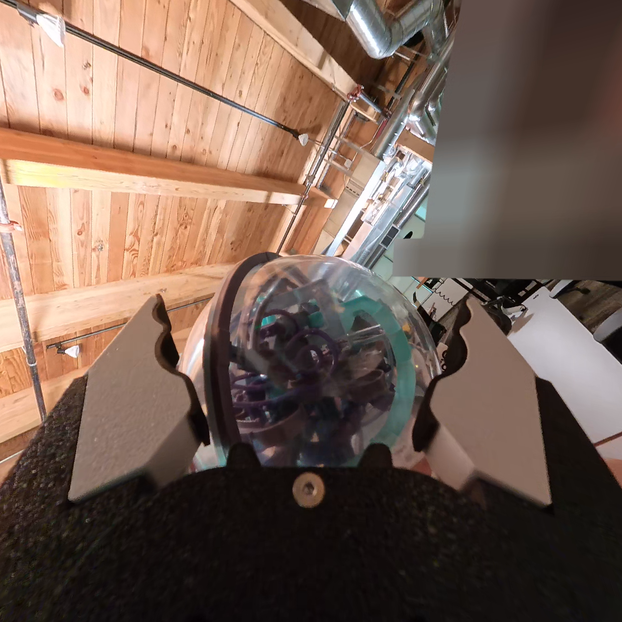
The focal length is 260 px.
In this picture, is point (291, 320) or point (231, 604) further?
point (291, 320)

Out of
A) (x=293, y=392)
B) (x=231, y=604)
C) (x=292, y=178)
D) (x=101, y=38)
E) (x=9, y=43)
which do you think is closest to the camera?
(x=231, y=604)

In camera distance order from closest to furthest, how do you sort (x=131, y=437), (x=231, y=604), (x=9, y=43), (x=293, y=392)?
(x=231, y=604)
(x=131, y=437)
(x=293, y=392)
(x=9, y=43)

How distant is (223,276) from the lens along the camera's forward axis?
136.42 inches

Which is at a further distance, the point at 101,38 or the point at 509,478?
the point at 101,38

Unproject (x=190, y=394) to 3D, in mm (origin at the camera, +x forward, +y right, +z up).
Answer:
(73, -34, -23)

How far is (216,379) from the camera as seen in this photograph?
10.0 cm

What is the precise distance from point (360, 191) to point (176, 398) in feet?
12.793

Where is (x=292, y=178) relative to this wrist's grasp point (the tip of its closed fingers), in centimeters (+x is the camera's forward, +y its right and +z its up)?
(345.8, -25.3, 181.2)

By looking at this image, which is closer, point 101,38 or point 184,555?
point 184,555

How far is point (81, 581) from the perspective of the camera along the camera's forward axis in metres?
0.040

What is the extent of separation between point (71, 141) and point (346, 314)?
244.2cm

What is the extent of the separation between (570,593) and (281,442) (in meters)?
0.088

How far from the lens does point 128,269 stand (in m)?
2.615

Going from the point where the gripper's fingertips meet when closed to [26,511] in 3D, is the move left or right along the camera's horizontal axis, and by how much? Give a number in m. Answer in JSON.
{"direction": "left", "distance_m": 0.055}

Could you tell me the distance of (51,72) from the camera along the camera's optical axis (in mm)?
1440

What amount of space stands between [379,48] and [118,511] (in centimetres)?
298.0

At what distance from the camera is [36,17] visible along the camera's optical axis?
1203 millimetres

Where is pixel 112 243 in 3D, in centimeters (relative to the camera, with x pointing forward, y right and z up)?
(232.6, -176.6, 60.2)

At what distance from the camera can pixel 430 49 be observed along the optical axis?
8.910 ft

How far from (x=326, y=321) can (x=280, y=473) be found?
8.7 cm

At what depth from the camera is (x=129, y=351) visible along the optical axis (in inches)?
3.44

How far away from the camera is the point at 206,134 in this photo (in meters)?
2.295

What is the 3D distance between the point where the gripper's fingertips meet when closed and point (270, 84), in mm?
3125

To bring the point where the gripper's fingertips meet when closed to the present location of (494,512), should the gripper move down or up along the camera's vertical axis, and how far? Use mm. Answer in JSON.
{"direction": "down", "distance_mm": 53}

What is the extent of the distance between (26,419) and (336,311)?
3786 millimetres

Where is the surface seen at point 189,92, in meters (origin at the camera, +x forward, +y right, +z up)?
(1.986, -0.928, 1.665)
